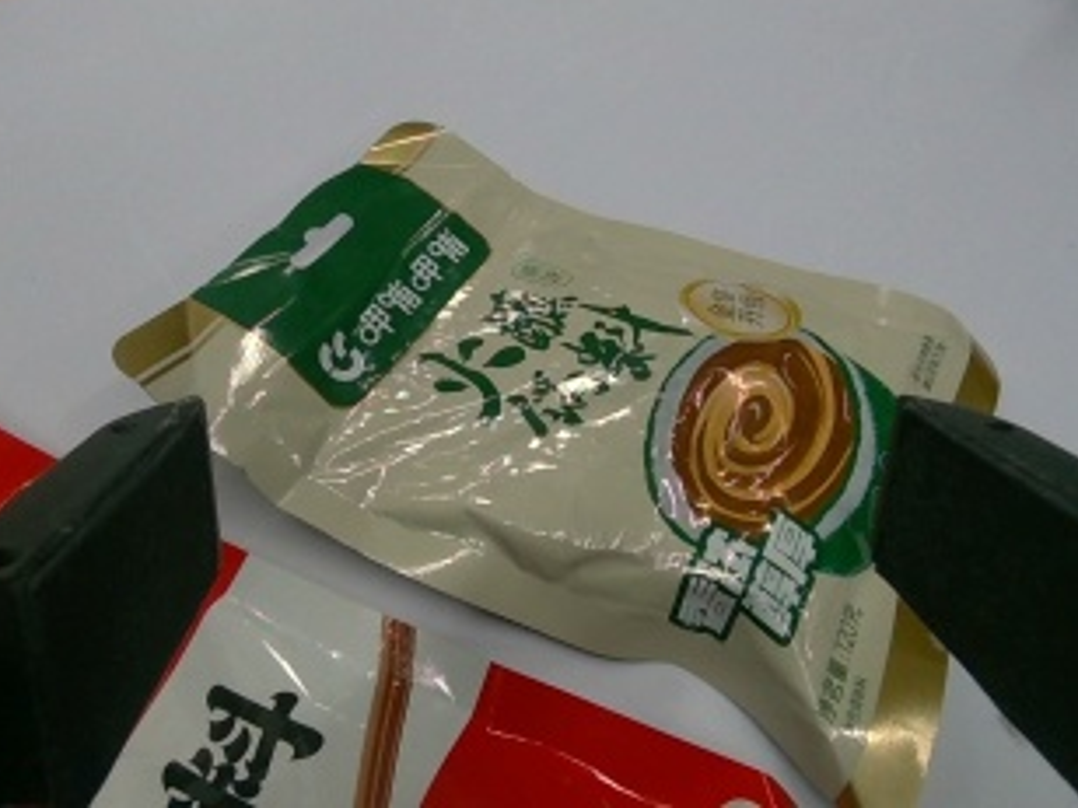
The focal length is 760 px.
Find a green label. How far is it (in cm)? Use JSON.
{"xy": [341, 285], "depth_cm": 19.5}
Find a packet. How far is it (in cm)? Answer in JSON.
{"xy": [551, 397], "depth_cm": 17.7}
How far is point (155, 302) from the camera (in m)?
0.217
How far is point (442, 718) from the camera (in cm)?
13.5
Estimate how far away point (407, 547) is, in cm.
16.0
